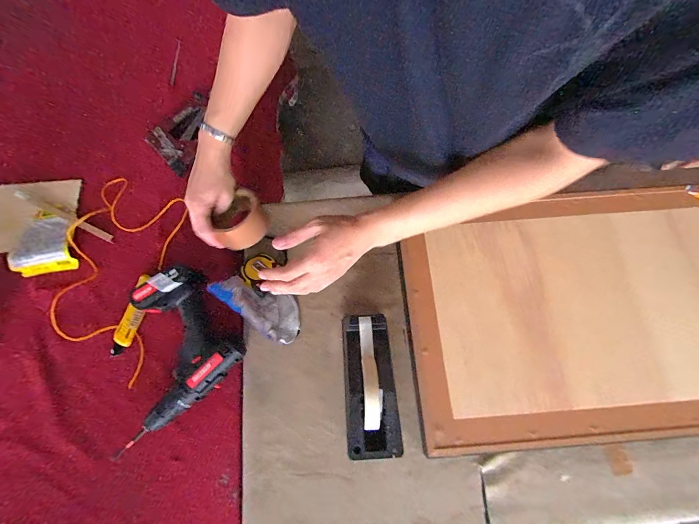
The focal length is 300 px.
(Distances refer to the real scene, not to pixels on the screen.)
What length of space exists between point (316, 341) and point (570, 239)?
1.663 ft

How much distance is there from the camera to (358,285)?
1.844 ft

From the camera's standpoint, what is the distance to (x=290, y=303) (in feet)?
1.771

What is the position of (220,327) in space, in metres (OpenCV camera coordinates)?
(-0.227, 0.114, 0.521)

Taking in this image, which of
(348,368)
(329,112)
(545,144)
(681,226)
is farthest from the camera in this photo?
(329,112)

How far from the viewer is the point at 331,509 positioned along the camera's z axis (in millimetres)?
453

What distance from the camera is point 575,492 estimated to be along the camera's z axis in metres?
0.467

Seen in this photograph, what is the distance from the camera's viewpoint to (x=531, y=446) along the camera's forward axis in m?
0.475

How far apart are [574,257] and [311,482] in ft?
1.975

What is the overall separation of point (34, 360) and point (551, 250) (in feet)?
3.155

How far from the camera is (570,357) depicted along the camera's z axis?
0.511m

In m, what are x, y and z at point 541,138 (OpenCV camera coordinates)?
(0.205, -0.131, 0.317)

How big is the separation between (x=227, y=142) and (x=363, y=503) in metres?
0.585

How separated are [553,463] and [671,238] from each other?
1.630 ft

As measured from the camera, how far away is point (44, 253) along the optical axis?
0.553 meters

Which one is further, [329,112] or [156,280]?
[329,112]

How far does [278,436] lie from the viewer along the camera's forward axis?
1.573ft

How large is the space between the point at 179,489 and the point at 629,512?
0.712m

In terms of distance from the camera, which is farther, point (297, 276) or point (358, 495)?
point (358, 495)

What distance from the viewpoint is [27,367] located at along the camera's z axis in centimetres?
53.0

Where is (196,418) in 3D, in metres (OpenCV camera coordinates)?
(-0.251, 0.257, 0.488)

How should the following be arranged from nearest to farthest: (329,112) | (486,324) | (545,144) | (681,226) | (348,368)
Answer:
(545,144) → (348,368) → (486,324) → (681,226) → (329,112)

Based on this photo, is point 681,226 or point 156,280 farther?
point 681,226
